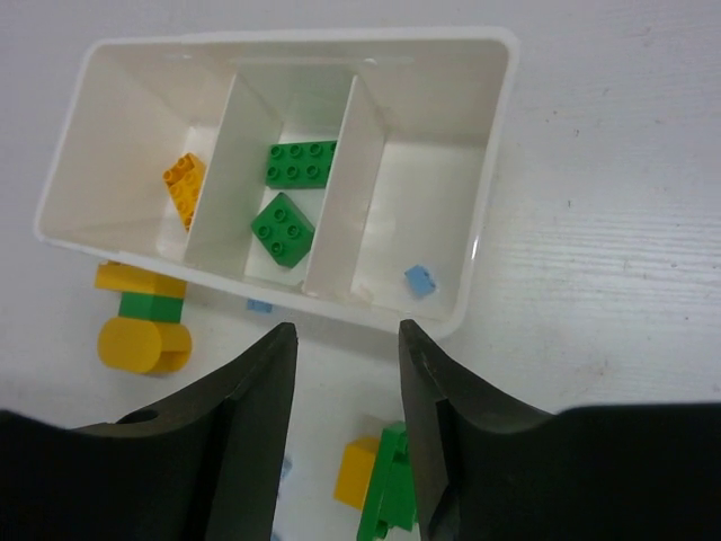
Depth order question: does the point at [3, 382] come after the point at [447, 495] going away from the camera? Write 1 for yes and 0 for no.
1

How far does the point at [496, 416] lie from the point of view of this shot in millimeters?
71

Along the viewing direction, how far away is the point at [193, 169] in millimeters?
340

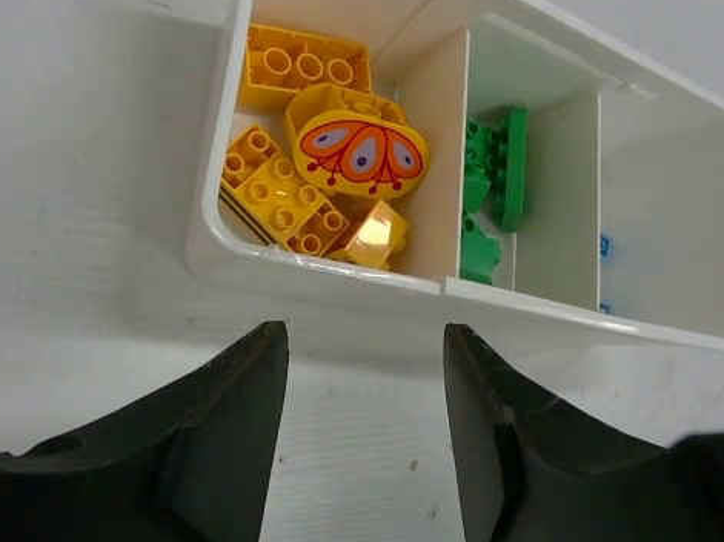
Depth order question: does the point at [504, 83] come after the point at [289, 281] going away from the camera? Write 1 for yes and 0 for no.
1

How far does the point at [214, 241] lie from the point of view of this shot in millimeters?
185

Along the viewing direction, how far away is the point at [386, 129] in millimeters?
263

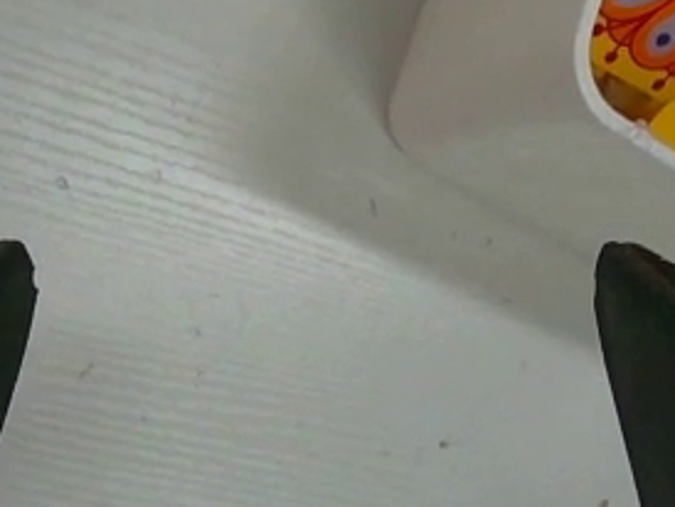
Depth order question: does the point at [651, 3] come after the point at [35, 92] going away from the camera? Write 1 for yes and 0 for no.
1

How far does the point at [496, 217] lie from the point of view of this shot in millimeters?
301

Along the viewing direction, how far away is the point at [607, 419] in millimeters?
324

